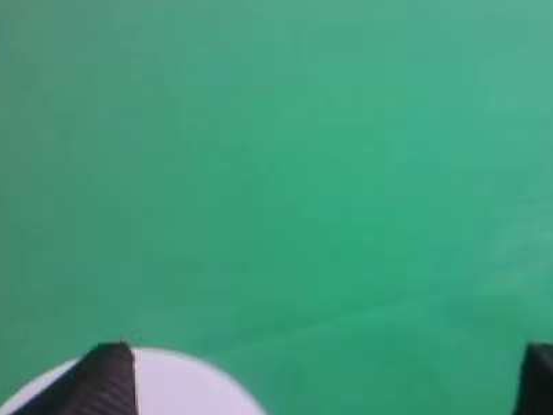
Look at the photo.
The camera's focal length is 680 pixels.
Query: I want to know how far the spot at pixel (77, 36) is from the spot at pixel (193, 331). Report lengths in cm. No need to be exact. Tell me briefly.
Result: They're about 12 centimeters apart.
Query: How far is the spot at pixel (115, 306) from where the picture was taken in cm? No need to be exact. Tell me briefly.
Result: 26 centimeters or so.
Query: What depth would a depth sensor at the camera report for the spot at pixel (375, 21) in cm? No need to be exact. Tell me briefly.
Result: 26 centimeters or so.
